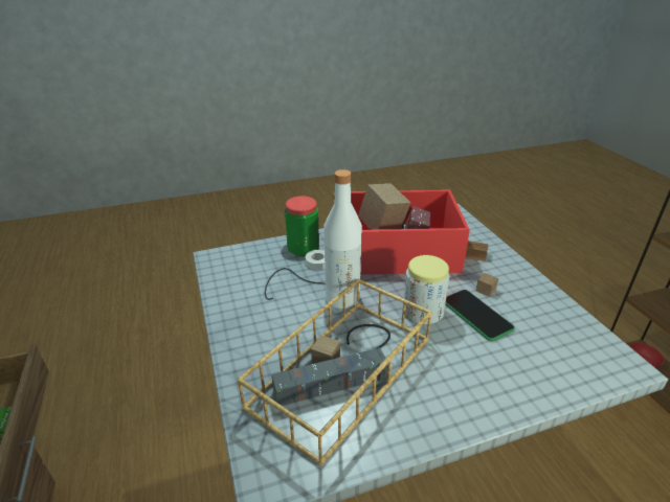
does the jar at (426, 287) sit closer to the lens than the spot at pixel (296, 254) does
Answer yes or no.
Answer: Yes
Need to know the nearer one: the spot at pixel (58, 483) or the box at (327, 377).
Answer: The box at (327, 377)
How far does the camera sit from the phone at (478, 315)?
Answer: 99.7 centimetres
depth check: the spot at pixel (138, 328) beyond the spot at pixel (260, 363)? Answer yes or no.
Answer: Yes
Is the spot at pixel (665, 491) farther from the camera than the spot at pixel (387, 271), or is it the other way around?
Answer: The spot at pixel (665, 491)
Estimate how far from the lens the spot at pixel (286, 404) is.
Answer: 82.0 centimetres
